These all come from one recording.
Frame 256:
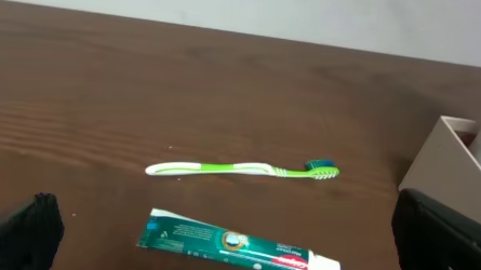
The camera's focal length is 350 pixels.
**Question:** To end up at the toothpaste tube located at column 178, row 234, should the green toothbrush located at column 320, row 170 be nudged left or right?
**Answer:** left

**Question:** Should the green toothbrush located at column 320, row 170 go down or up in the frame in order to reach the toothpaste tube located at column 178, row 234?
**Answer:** down

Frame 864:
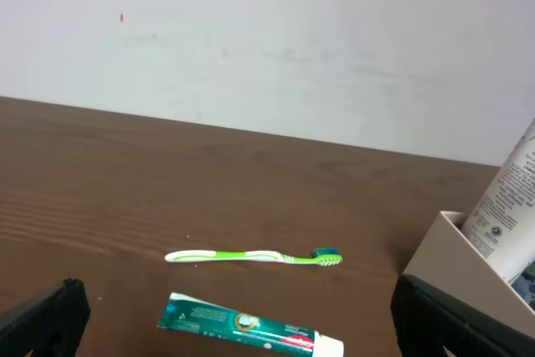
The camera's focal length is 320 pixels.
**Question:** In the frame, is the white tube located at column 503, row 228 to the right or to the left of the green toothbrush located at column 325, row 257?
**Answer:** right

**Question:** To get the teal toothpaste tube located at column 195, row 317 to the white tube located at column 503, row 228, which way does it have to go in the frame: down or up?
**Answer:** up

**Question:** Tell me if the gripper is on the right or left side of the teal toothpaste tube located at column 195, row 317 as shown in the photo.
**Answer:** right

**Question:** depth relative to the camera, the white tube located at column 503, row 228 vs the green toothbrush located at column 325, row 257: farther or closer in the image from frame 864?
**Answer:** closer

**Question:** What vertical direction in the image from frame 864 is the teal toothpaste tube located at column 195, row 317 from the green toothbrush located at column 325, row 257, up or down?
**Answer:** down

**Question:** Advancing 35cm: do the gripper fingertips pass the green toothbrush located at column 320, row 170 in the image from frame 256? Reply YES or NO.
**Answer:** YES

